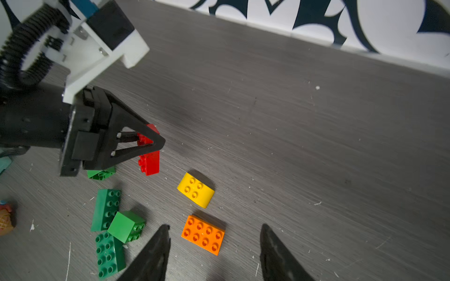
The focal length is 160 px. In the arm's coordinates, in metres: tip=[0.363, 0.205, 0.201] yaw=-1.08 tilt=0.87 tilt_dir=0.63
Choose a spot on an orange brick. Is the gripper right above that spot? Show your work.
Orange brick: at (202, 233)
Spot straight below the gripper: (235, 219)
Gap right in the image: about -0.050 m
Gap up in the image: about -0.019 m
Image right, in the arm's axes = (cos(yaw), sin(yaw)) = (cos(-1.08), sin(-1.08)) = (0.471, -0.882)
Image up, in the arm's axes = (-sin(yaw), cos(yaw)) = (0.882, 0.471)
Move = gap right * image right + gap up * image up = -0.050 * (0.471, -0.882) + (-0.019) * (0.882, 0.471) = (-0.040, 0.035) m
New position = tip + move = (0.363, 0.205) + (-0.040, 0.035) = (0.323, 0.240) m
Distance to move = sqrt((-0.040)^2 + 0.035^2) = 0.053 m
Lined up (within 0.02 m)? 0.053 >= 0.02, so no
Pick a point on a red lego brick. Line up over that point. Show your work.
Red lego brick: at (149, 160)
Spot straight below the gripper: (235, 219)
Gap right in the image: about -0.114 m
Gap up in the image: about 0.072 m
Image right, in the arm's axes = (cos(yaw), sin(yaw)) = (cos(-1.08), sin(-1.08)) = (0.471, -0.882)
Image up, in the arm's axes = (-sin(yaw), cos(yaw)) = (0.882, 0.471)
Move = gap right * image right + gap up * image up = -0.114 * (0.471, -0.882) + 0.072 * (0.882, 0.471) = (0.010, 0.134) m
New position = tip + move = (0.363, 0.205) + (0.010, 0.134) = (0.373, 0.339) m
Distance to move = sqrt(0.010^2 + 0.134^2) = 0.134 m
Lined up to begin with (within 0.02 m)? 0.134 >= 0.02, so no
